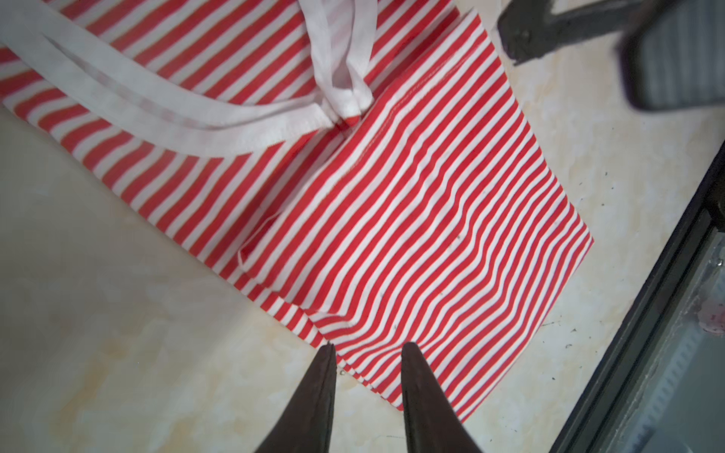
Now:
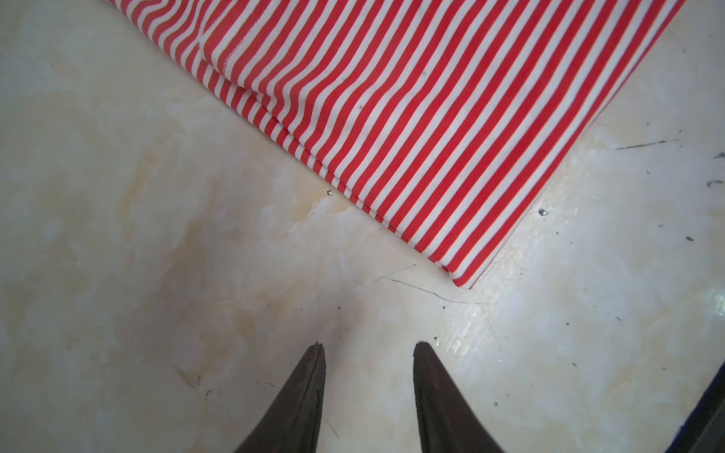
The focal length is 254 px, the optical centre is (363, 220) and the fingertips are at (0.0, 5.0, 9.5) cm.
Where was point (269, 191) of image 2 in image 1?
[281, 379]
